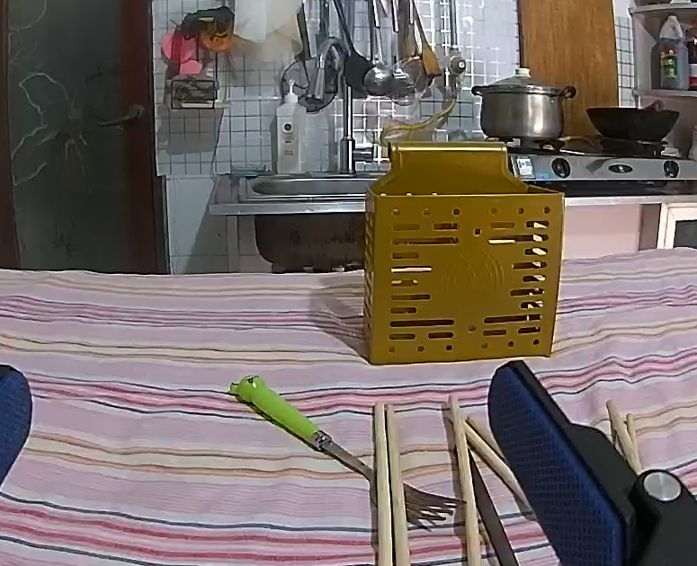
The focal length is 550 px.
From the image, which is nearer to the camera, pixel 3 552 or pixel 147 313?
pixel 3 552

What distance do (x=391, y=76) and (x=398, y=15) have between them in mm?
218

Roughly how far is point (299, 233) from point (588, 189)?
0.761m

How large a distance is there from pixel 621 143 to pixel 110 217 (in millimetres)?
1640

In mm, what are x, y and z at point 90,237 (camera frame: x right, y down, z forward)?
(-837, -137, 1672)

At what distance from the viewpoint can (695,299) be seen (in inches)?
20.80

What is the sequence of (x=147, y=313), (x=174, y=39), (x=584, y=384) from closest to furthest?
1. (x=584, y=384)
2. (x=147, y=313)
3. (x=174, y=39)

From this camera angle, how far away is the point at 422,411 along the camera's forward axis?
0.352 m

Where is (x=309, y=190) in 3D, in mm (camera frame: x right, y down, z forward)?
(-97, -233, 1396)

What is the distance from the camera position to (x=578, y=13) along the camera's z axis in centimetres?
173.1

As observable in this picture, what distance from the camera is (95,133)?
1.576 meters

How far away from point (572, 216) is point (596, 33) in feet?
2.975

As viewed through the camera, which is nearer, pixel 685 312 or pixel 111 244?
pixel 685 312

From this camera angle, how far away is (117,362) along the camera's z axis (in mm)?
389

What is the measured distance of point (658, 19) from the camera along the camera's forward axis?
5.683 ft

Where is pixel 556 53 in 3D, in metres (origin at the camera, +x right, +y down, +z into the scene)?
(0.762, -0.775, 1.750)

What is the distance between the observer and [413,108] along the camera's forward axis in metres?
1.688

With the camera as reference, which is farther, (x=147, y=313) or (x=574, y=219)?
(x=574, y=219)

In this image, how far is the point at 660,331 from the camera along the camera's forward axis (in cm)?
45.9

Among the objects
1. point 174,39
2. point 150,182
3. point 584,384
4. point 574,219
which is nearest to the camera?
point 584,384

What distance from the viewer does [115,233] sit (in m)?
1.680

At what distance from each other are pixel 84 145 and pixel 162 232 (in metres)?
0.378

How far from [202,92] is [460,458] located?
1.412m
